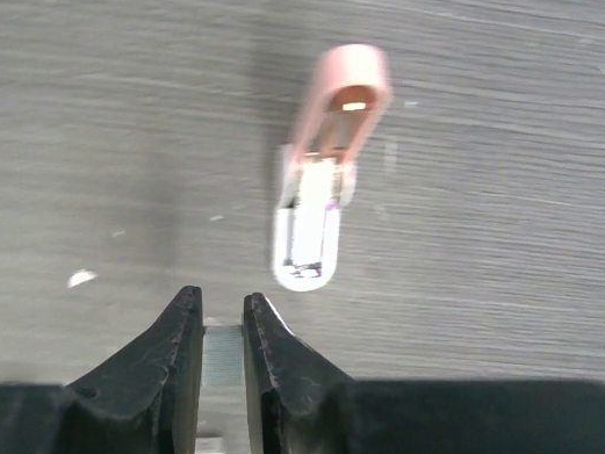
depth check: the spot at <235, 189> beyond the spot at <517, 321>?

No.

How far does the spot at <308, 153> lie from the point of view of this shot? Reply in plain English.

Its depth is about 0.203 m.

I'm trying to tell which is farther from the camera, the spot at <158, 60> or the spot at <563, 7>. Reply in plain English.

The spot at <563, 7> is farther.

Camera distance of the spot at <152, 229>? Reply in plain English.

The depth is 0.222 m.

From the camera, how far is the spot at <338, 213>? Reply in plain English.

Close to 0.240 m.

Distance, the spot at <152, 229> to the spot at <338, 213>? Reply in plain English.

It comes to 0.087 m.

